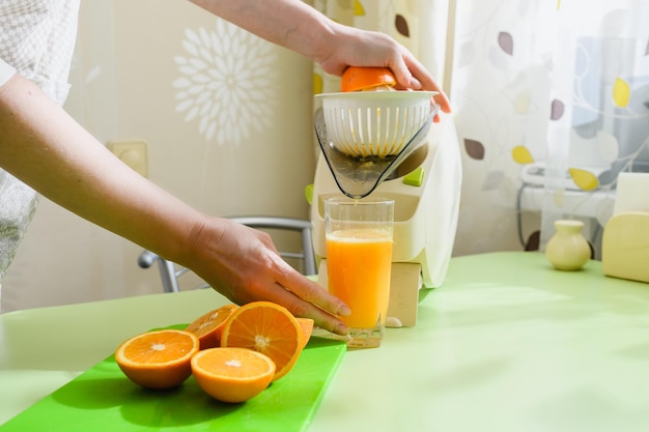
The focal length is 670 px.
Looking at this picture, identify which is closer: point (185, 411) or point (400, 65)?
point (185, 411)

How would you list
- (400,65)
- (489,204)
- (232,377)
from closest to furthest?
(232,377) < (400,65) < (489,204)

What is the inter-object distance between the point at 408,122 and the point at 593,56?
1.98 ft

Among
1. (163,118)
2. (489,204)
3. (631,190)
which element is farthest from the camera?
(163,118)

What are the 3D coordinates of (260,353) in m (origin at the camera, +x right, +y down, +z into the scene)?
(-0.07, 0.15, 0.75)

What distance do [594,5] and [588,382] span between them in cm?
87

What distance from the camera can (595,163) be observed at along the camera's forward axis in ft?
4.56

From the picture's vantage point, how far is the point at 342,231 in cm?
93

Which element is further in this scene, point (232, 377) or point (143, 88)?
point (143, 88)

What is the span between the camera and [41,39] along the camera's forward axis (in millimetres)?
953

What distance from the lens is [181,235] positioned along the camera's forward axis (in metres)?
0.82

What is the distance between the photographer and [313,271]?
75.3 inches

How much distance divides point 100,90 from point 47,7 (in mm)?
909

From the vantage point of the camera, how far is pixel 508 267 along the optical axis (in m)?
1.37

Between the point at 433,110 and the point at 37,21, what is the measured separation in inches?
23.3

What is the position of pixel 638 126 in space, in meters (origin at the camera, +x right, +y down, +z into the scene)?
(0.62, -0.18, 1.32)

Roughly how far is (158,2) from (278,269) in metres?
1.24

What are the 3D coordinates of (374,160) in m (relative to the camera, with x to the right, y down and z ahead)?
(0.08, -0.08, 1.01)

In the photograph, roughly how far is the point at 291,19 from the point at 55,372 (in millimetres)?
693

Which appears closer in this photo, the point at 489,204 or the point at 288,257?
the point at 489,204

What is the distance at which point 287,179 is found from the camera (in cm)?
208

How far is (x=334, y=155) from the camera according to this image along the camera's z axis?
3.36 feet

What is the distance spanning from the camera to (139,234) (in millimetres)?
795
